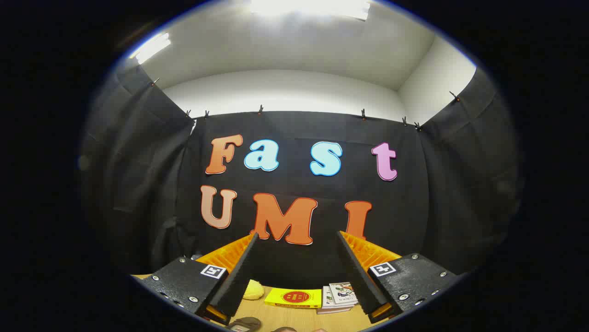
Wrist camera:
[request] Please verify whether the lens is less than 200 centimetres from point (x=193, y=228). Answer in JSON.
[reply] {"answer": true}
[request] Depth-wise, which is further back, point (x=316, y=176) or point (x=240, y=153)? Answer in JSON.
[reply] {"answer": "point (x=240, y=153)"}
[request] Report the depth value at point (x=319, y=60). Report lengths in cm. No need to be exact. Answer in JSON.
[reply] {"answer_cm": 177}
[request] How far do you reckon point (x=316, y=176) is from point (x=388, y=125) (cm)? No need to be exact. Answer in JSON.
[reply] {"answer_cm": 78}
